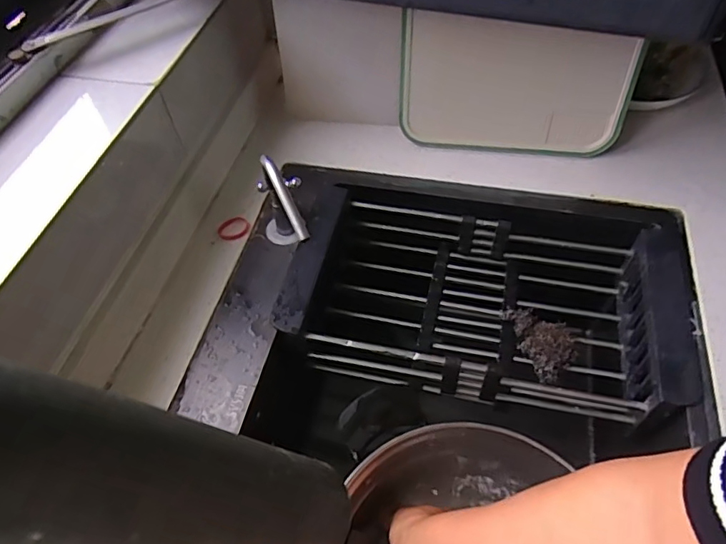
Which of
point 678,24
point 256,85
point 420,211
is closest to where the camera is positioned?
point 678,24

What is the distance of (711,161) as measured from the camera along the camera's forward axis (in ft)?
1.969

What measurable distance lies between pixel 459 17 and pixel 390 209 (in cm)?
21.3

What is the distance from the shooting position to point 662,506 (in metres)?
0.278

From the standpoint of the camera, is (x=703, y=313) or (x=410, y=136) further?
(x=410, y=136)

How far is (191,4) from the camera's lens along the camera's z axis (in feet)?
1.852

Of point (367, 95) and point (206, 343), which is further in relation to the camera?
point (367, 95)

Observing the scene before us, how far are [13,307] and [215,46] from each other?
394 millimetres

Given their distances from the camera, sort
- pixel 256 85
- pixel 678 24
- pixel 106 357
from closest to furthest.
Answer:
pixel 678 24
pixel 106 357
pixel 256 85

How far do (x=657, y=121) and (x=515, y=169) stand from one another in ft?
0.621

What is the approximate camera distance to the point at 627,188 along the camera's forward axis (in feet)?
1.906

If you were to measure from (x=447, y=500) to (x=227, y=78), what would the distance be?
57.5 centimetres

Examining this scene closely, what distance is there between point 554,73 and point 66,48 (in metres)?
0.486

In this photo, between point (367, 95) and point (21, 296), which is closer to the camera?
point (21, 296)

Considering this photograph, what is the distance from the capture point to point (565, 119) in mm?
582

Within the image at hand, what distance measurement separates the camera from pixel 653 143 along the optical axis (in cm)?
61.9

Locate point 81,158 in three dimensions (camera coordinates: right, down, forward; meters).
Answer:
(-0.240, -0.097, 0.446)

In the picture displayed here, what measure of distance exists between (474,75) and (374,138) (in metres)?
0.156

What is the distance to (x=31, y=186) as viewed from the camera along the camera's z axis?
42.2cm

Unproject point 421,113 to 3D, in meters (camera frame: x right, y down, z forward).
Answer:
(0.068, -0.184, 0.607)

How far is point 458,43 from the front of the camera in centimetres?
50.0

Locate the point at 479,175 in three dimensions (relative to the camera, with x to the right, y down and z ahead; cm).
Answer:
(13.5, -11.1, 60.6)

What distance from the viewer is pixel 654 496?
0.285 meters
